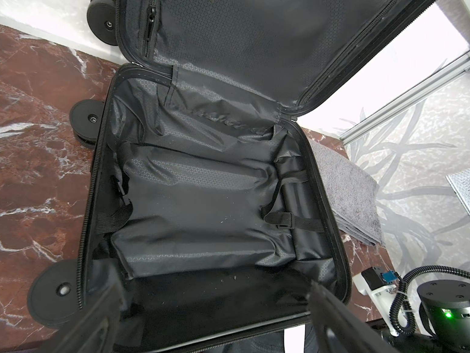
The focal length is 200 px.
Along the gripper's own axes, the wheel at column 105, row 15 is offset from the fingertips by 0.149 m to the left, 0.153 m up and 0.294 m forward.
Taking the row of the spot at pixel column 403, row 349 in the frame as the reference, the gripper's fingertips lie above it.
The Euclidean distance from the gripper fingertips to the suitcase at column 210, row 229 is 0.251 m.
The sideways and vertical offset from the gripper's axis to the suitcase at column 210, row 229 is 0.004 m to the left and 0.134 m down.
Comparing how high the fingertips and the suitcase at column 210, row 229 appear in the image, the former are lower.
